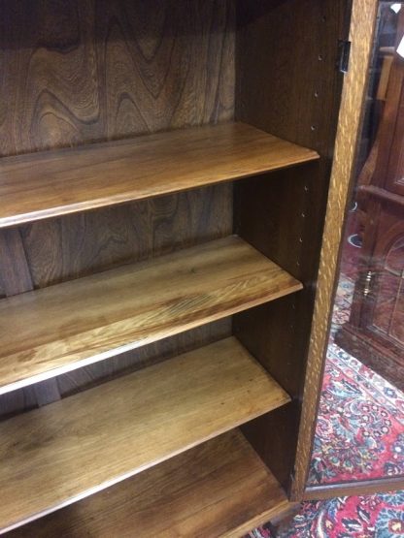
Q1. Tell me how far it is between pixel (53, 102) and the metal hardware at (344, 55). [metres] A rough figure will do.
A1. The distance is about 0.6 m.

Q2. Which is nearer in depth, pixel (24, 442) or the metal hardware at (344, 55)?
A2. The metal hardware at (344, 55), I think.

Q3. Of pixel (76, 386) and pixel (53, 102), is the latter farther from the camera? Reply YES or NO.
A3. NO.

